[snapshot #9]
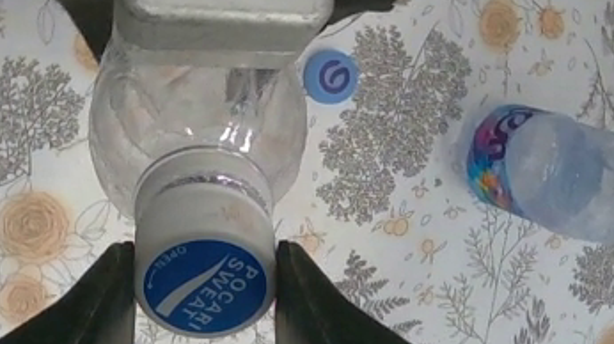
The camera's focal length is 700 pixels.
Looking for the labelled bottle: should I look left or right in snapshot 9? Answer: right
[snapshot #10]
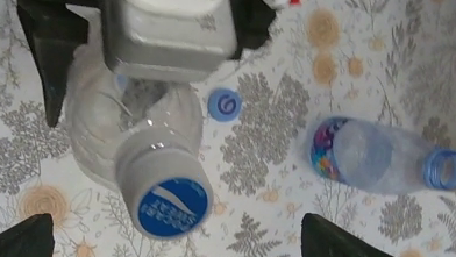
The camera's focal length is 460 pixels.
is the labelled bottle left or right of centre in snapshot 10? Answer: right
